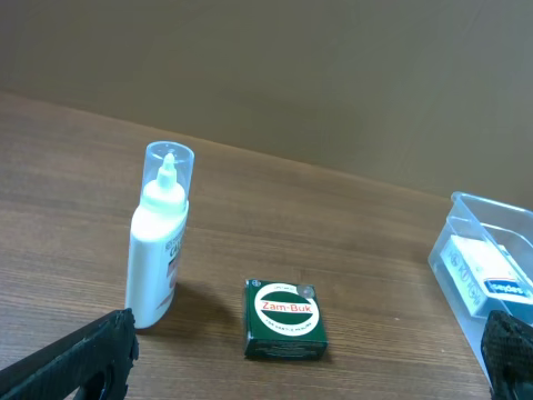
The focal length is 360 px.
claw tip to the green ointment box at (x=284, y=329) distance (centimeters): 20
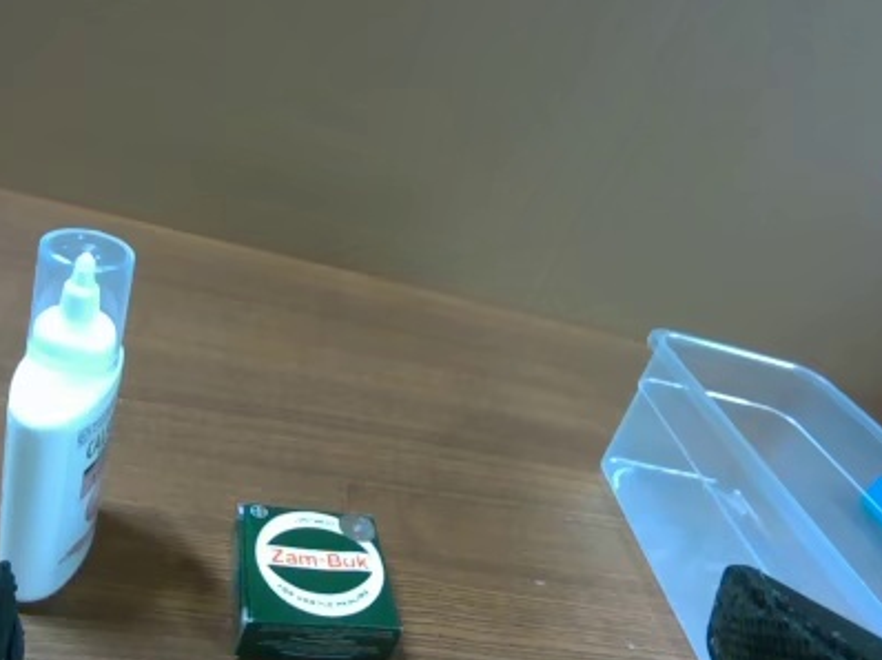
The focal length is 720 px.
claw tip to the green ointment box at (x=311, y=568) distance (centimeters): 21
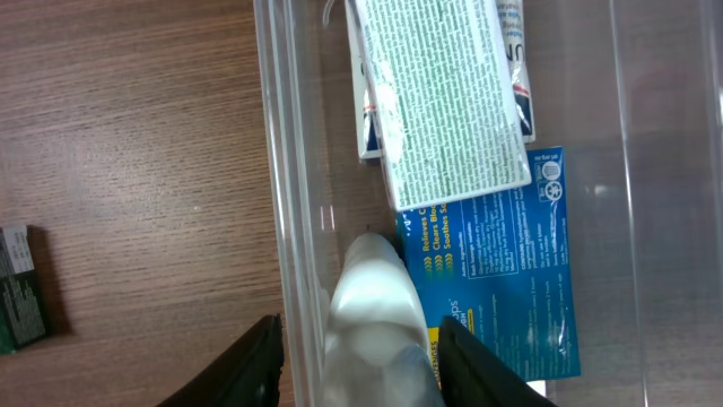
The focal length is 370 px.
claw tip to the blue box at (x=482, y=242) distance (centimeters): 9
